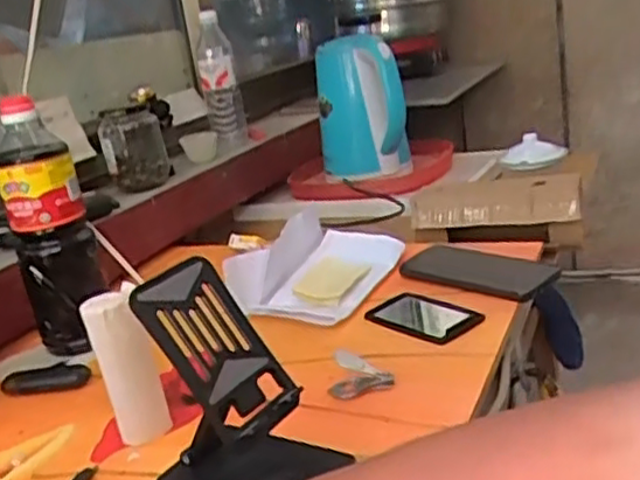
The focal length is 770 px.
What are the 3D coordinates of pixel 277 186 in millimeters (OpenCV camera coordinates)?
(-72, -91, 1301)

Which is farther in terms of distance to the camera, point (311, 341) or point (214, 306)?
point (311, 341)

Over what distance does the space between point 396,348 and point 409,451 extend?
15.33 inches

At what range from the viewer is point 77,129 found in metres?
1.117

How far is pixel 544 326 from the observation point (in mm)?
1242

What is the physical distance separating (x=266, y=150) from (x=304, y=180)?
89 mm

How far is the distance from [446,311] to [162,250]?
469 millimetres

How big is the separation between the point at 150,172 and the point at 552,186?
0.550 m

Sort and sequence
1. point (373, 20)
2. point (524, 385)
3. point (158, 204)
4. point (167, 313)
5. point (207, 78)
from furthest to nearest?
point (373, 20) → point (207, 78) → point (158, 204) → point (524, 385) → point (167, 313)

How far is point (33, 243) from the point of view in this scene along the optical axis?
78.2cm

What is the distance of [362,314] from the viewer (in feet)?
2.555

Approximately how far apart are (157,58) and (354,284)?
728 mm

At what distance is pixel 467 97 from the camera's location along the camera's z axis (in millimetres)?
1303

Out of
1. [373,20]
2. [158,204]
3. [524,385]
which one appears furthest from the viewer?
[373,20]

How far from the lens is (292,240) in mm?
913

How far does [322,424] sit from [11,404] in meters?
0.312

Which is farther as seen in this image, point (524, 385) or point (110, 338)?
point (524, 385)

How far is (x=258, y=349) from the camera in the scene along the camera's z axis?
497 millimetres

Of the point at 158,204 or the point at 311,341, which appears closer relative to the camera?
the point at 311,341

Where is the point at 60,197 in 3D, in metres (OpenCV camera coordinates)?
(-0.252, -0.041, 0.758)

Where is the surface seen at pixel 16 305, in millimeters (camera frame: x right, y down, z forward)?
(-319, 69, 825)

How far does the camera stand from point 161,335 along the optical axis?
46.4cm

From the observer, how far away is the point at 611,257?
1.775 metres
